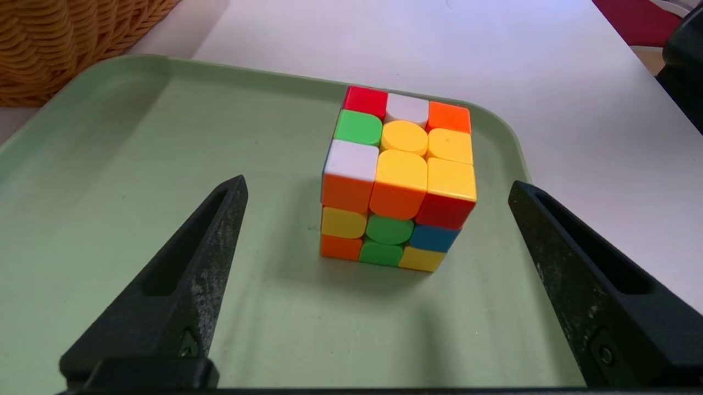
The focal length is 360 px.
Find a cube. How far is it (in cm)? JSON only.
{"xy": [396, 179], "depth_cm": 12.6}
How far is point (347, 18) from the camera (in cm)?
32.4
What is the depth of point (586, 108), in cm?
27.2
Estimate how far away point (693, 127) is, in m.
0.272
